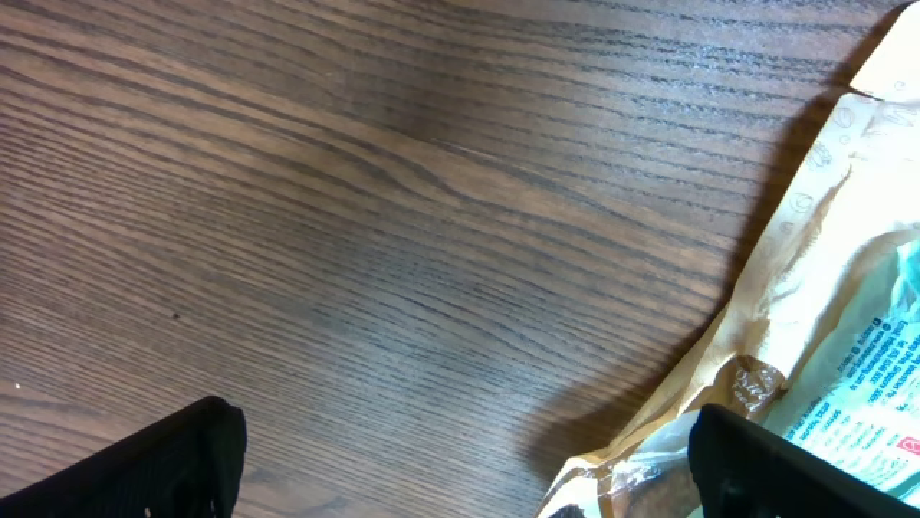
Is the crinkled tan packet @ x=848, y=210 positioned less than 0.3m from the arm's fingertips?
Yep.

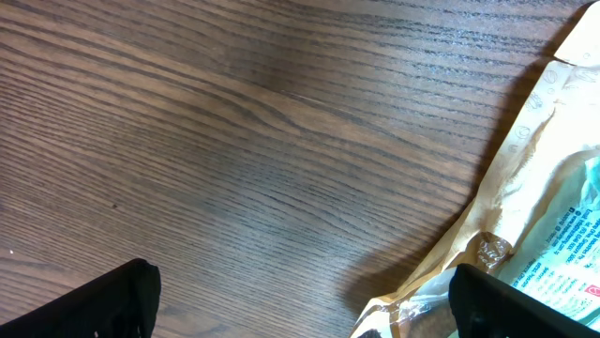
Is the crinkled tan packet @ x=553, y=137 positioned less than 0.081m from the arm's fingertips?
Nope.

